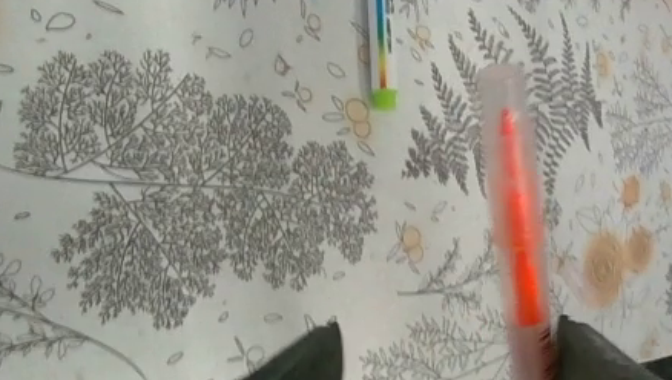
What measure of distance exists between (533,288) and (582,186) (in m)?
0.261

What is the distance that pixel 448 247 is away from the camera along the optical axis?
30.3 cm

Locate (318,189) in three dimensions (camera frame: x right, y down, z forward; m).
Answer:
(-0.006, 0.000, 0.266)

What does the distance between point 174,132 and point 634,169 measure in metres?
0.288

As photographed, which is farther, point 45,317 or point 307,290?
point 307,290

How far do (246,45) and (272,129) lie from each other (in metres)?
0.031

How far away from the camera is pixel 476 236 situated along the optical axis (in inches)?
12.37

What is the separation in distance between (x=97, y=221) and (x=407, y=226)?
126 millimetres

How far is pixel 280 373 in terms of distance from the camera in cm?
10.6

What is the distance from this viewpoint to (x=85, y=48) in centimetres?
22.2

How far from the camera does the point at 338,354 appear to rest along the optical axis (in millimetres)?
152

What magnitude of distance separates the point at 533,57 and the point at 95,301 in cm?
23.9

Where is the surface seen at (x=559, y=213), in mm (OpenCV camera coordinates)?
(123, 13, 351)

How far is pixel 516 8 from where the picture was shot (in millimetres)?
335

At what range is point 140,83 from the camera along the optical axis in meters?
0.231

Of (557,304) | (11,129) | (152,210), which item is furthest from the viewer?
(557,304)

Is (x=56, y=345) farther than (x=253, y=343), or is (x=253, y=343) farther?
(x=253, y=343)

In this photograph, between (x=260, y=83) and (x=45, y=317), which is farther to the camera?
(x=260, y=83)

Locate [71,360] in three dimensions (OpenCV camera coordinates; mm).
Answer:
(-80, 53, 215)

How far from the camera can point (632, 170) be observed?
39.3cm

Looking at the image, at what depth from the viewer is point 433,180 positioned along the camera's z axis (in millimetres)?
300

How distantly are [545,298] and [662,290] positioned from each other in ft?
1.116

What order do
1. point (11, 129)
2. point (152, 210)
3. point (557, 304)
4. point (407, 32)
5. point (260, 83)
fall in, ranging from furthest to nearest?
point (557, 304) → point (407, 32) → point (260, 83) → point (152, 210) → point (11, 129)
